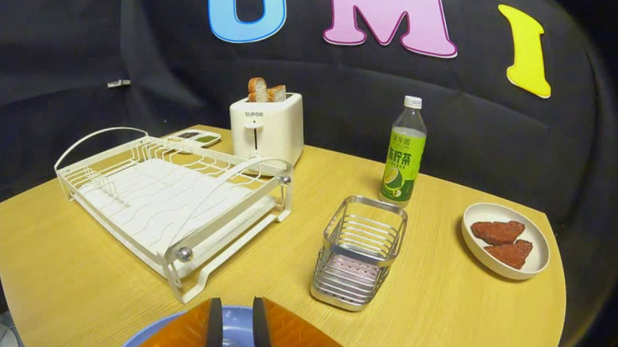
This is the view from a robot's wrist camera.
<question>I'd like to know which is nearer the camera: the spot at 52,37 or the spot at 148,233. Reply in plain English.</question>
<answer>The spot at 148,233 sits closer.</answer>
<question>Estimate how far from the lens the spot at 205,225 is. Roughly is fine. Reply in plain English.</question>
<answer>About 25 cm.</answer>
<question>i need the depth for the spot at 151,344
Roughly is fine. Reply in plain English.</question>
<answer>Approximately 7 cm.</answer>
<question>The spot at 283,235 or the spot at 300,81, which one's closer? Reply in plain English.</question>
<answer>Looks like the spot at 283,235.</answer>
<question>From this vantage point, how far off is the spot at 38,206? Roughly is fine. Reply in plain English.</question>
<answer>Its depth is about 37 cm.</answer>
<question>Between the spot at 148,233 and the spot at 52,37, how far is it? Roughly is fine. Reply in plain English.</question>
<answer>About 97 cm.</answer>
